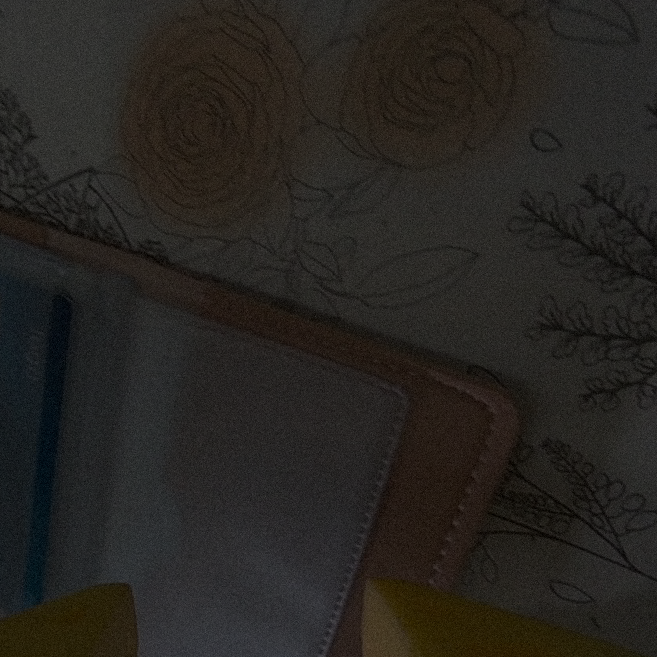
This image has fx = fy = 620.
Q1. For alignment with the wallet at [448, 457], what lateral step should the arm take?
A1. 0.034 m right.

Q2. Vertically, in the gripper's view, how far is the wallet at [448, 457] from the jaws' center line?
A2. 0.015 m up.

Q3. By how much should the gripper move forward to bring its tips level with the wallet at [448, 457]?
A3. 0.019 m.

